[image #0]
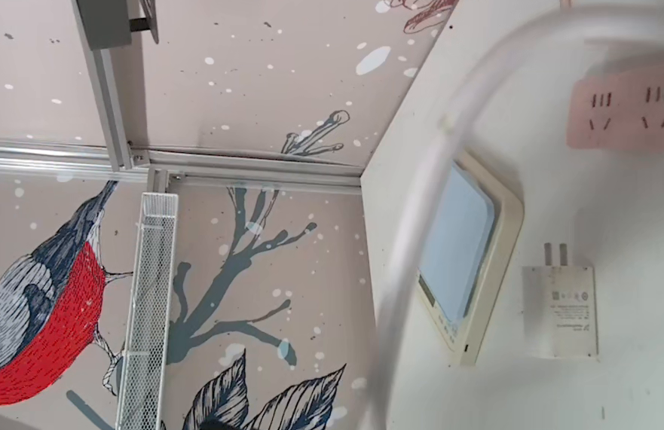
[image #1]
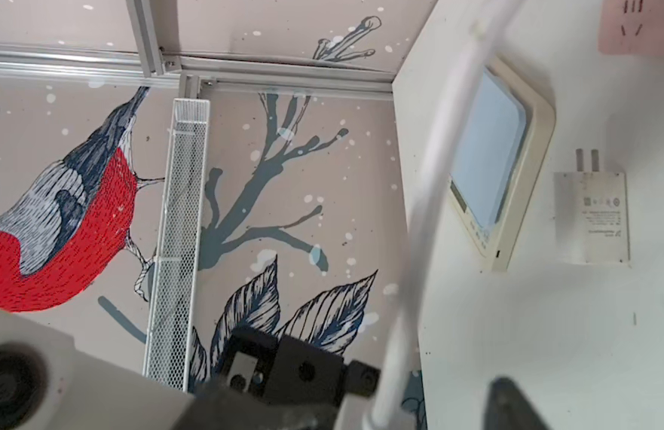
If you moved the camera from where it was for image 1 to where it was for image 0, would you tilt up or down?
Up.
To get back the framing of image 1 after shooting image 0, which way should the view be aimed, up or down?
Down.
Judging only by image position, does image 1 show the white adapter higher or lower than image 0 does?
Higher.
